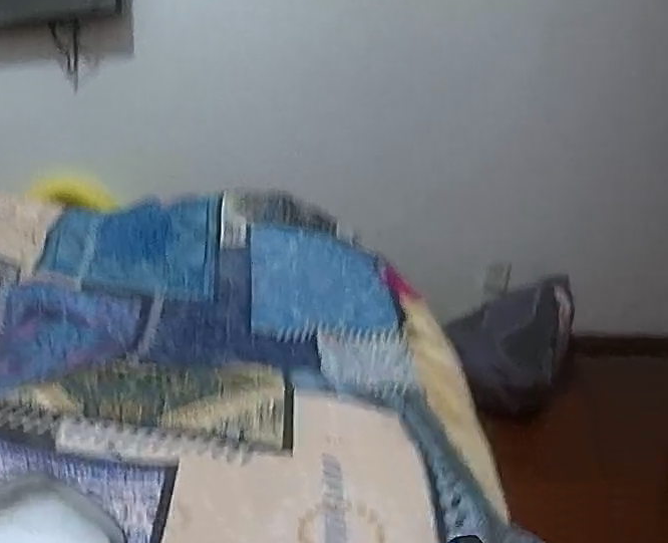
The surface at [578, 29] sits 1609 millimeters from the camera.
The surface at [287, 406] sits 459 millimeters from the camera.
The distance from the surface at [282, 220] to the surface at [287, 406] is 488 millimeters.
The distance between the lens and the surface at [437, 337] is 822 millimeters.
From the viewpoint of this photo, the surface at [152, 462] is 372 millimeters away.
